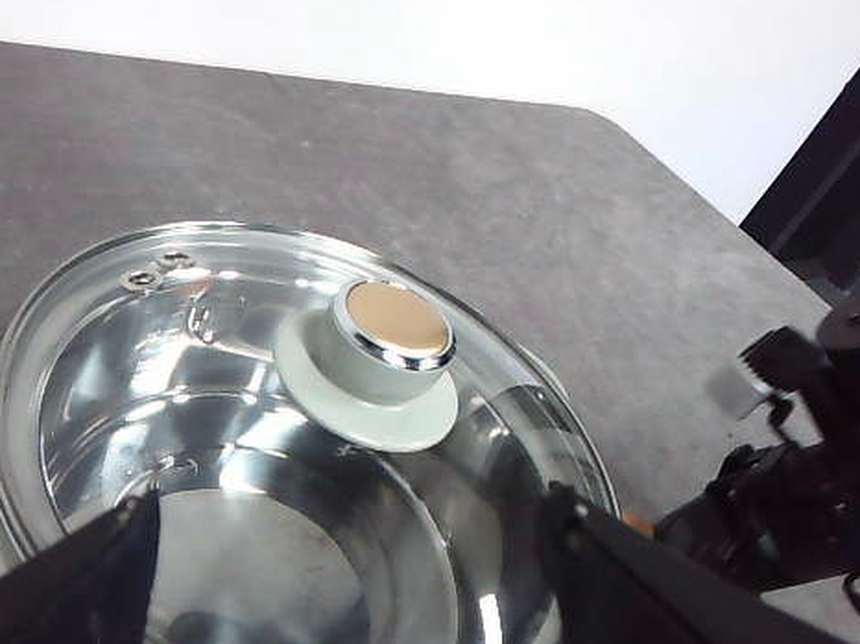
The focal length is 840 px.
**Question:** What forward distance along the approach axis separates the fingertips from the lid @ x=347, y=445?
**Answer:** 14.4 cm

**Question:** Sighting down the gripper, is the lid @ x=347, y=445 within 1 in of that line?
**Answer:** no

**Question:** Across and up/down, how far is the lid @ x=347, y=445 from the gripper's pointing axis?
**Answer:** 0.1 cm left, 6.3 cm down

